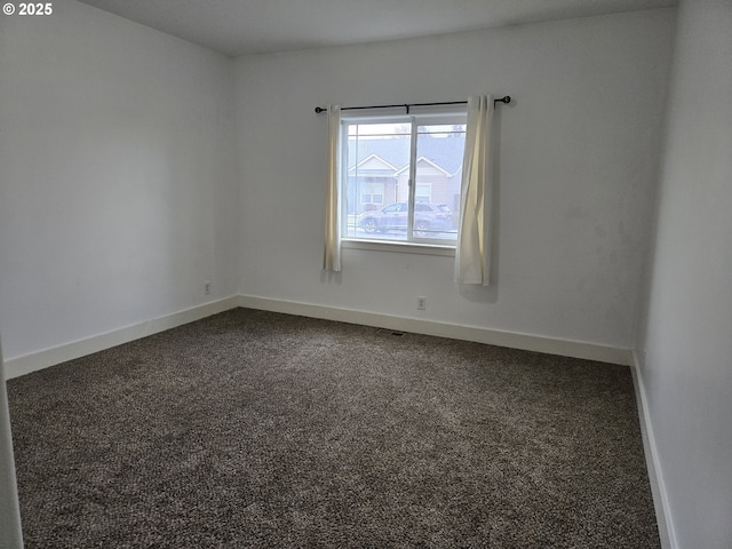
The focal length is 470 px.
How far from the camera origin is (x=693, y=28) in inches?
92.6

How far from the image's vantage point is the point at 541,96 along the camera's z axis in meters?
3.66

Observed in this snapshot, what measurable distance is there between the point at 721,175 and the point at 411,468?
1.71 metres

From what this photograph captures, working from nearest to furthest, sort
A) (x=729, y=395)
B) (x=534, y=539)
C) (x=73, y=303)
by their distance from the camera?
(x=729, y=395) < (x=534, y=539) < (x=73, y=303)

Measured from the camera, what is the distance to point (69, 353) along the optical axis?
138 inches

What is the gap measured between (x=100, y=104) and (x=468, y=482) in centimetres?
366

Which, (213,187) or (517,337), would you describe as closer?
(517,337)

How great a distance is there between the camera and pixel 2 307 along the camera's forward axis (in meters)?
3.06

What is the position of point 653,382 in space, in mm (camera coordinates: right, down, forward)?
(1531, 575, 2480)

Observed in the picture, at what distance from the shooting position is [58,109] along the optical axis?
329 cm

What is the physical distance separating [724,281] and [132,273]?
4.03 metres

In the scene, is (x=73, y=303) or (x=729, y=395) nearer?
(x=729, y=395)

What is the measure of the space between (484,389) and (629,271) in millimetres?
1508

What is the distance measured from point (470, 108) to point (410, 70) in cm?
70

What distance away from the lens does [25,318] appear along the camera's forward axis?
10.5 ft

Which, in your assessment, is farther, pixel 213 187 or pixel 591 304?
pixel 213 187

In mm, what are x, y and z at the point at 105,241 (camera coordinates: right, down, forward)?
(-2083, -261, 3730)

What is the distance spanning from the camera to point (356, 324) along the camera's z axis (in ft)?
15.2

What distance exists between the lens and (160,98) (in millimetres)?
4078

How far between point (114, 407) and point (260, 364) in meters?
1.03

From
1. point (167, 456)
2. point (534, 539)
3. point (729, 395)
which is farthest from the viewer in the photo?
point (167, 456)

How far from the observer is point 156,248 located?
4.20 metres

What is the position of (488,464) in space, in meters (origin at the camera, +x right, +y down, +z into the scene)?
(0.60, 0.93, 2.27)
